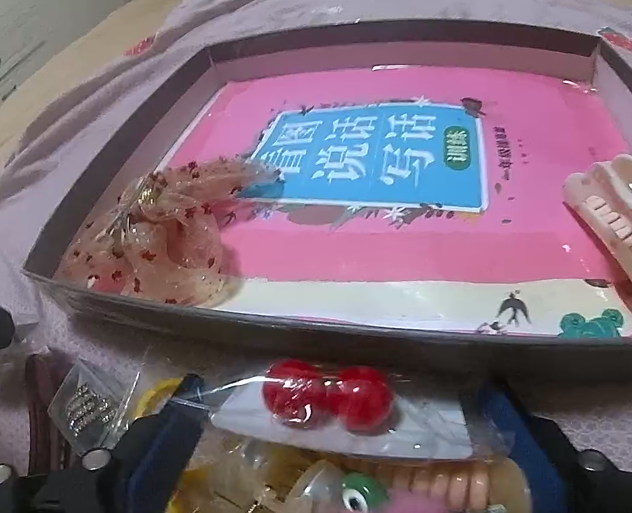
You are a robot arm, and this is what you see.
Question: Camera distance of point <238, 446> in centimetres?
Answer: Approximately 9.8 centimeters

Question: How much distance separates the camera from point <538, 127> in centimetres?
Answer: Approximately 17.8 centimeters

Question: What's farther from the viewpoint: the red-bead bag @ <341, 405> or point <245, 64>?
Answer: Point <245, 64>

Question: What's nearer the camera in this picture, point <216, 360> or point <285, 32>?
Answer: Point <216, 360>

